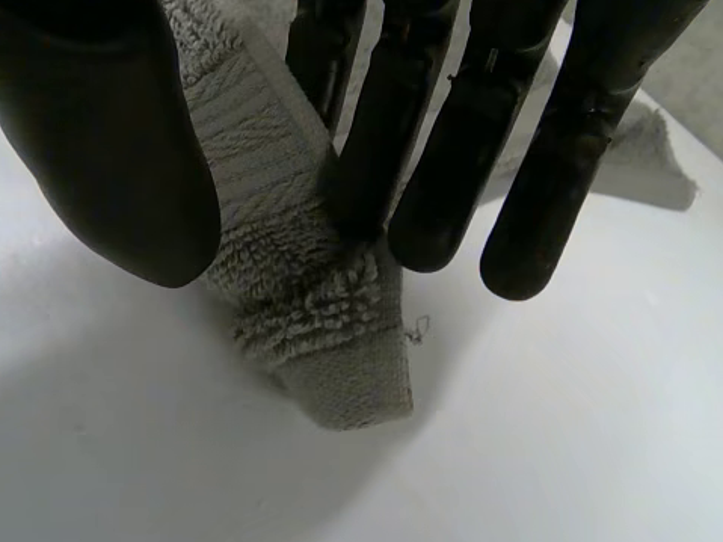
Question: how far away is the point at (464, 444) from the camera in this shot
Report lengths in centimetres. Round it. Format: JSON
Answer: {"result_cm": 16}

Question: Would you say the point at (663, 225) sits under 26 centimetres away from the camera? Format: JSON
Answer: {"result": false}

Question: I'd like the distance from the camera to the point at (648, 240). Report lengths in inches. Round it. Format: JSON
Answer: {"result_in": 13}

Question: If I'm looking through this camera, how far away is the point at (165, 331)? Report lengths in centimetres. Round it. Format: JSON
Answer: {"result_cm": 13}

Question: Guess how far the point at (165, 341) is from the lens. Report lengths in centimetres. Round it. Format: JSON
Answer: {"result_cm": 13}

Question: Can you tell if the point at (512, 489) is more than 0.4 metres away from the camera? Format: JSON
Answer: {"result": false}

